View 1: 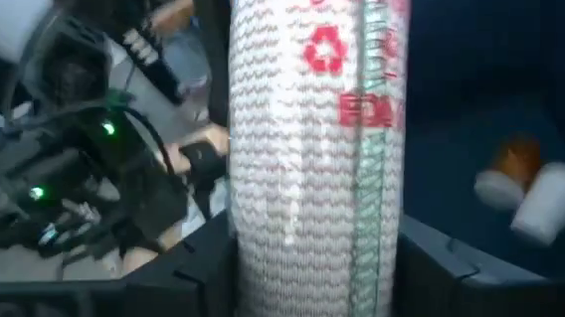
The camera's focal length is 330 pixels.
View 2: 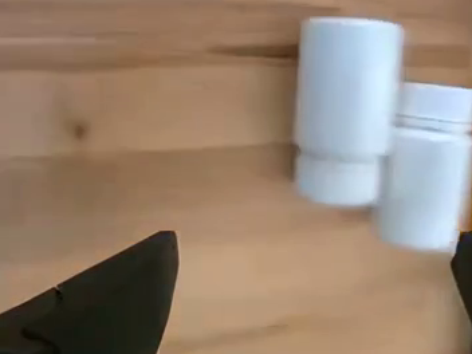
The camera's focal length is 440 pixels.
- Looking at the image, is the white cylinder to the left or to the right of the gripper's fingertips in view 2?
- right
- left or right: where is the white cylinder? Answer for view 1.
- right
